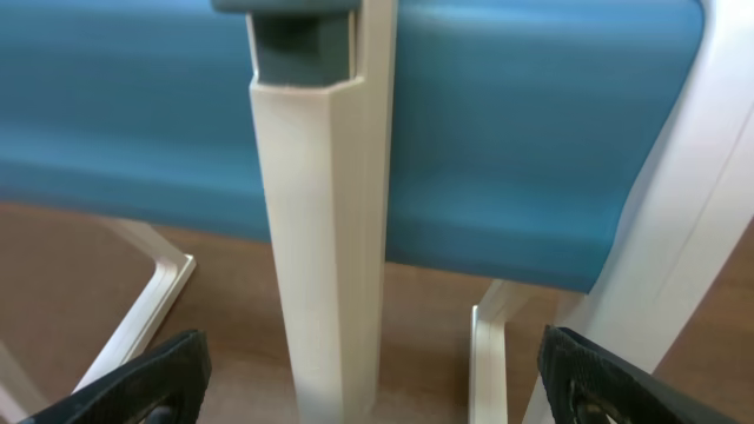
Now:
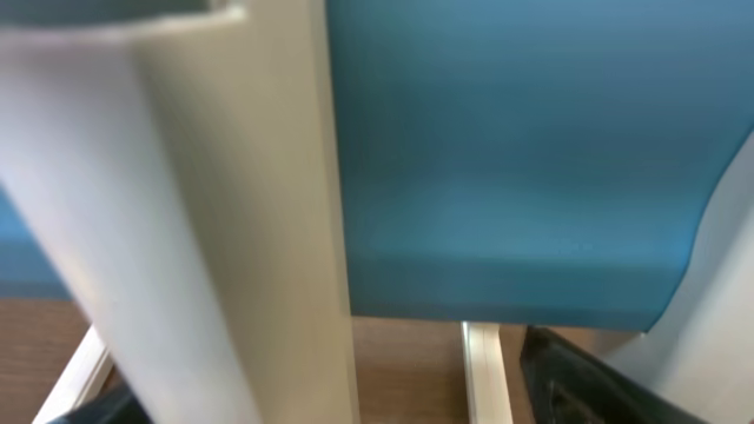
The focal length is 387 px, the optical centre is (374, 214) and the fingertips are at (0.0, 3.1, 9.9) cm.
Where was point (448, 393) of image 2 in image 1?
[452, 376]
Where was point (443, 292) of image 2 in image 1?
[449, 248]
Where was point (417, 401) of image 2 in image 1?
[425, 378]
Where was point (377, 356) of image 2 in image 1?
[394, 335]
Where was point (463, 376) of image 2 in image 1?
[468, 360]
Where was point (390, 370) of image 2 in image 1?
[404, 349]
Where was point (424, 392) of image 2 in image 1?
[432, 372]
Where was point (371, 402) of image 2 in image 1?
[385, 374]
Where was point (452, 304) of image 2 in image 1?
[455, 258]
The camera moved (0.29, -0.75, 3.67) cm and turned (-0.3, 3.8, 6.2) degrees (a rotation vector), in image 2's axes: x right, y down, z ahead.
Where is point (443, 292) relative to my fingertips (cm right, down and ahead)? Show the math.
In image 1: (449, 248)
Lens distortion: small
Without the rotation = (449, 248) rotated by (0.3, -3.8, -6.2) degrees = (426, 239)
Shift in y = 239 − 292 = -53 px
Pixels from centre = 239 − 214 = 25 px
Depth = (focal length × move down − pixels from centre × move ahead) / shift = (387 × (-0.75) − 25 × 3.67) / (-53) = (-290.25 − 91.75) / (-53) = -382 / (-53) = 7.2 cm
Right of the camera = (x − centre x) × depth / focal length = (443 − 374) × 7.2 / 387 = 1.3 cm
Down from the camera = (y − centre y) × depth / focal length = (292 − 214) × 7.2 / 387 = 1.5 cm
Offset = (right, down, depth) − fingertips = (1.3, 1.5, 7.2) − (0.0, 3.1, 9.9) = (1.3, -1.6, -2.7) cm
Between the fingers? no
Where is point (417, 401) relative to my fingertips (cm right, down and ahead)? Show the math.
In image 1: (425, 378)
Lens distortion: small
Without the rotation = (425, 378) rotated by (0.3, -3.8, -6.2) degrees = (416, 369)
Shift in y = 369 − 401 = -32 px
Pixels from centre = 369 − 214 = 155 px
Depth = (focal length × move down − pixels from centre × move ahead) / shift = (387 × (-0.75) − 155 × 3.67) / (-32) = (-290.25 − 568.85) / (-32) = -859.1 / (-32) = 26.8 cm
Right of the camera = (x − centre x) × depth / focal length = (417 − 374) × 26.8 / 387 = 3.0 cm
Down from the camera = (y − centre y) × depth / focal length = (401 − 214) × 26.8 / 387 = 12.9 cm
Offset = (right, down, depth) − fingertips = (3.0, 12.9, 26.8) − (0.0, 3.1, 9.9) = (3.0, 9.8, 16.9) cm
Between the fingers? no
